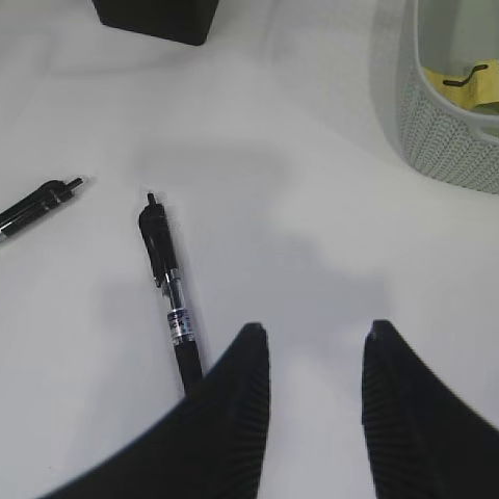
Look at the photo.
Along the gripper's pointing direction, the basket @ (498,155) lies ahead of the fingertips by 16.0 centimeters.
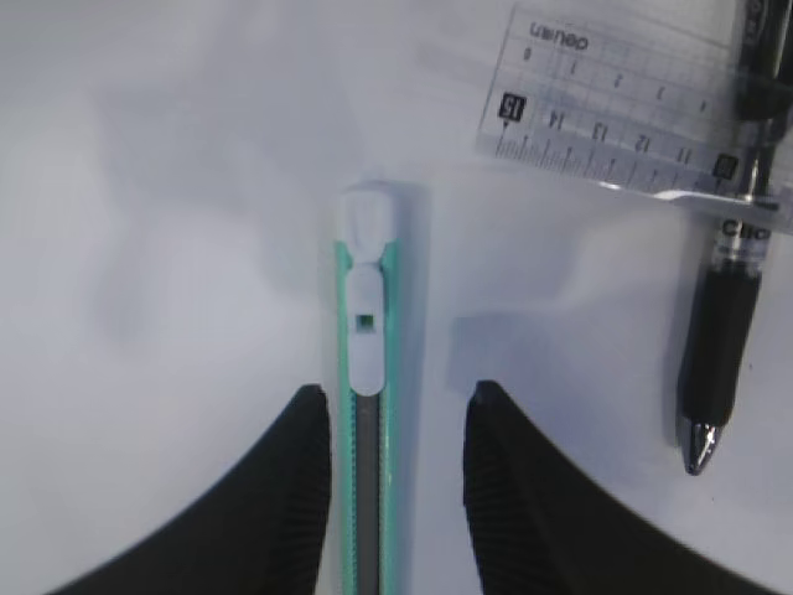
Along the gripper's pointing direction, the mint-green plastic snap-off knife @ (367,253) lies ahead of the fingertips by 3.5 centimeters.
